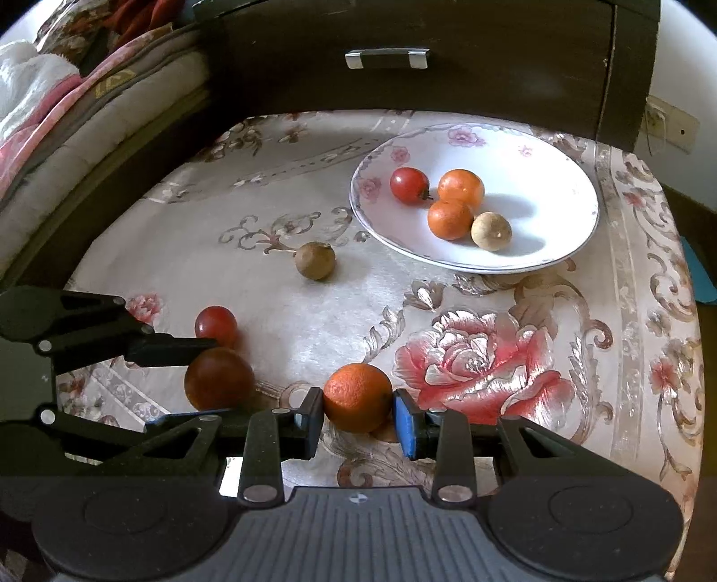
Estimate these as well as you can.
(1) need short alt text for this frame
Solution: gripper holding an orange ball-shaped item over a floral tablecloth
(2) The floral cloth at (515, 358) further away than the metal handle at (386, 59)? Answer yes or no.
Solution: no
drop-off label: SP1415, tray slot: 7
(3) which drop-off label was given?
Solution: SP1415
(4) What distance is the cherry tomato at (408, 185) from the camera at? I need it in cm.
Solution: 23.3 cm
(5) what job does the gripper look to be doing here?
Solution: moving small round items onto a plate
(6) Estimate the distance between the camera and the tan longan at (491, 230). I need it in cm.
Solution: 19.0 cm
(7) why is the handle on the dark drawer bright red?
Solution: The drawer handle isn't red, it's silver.
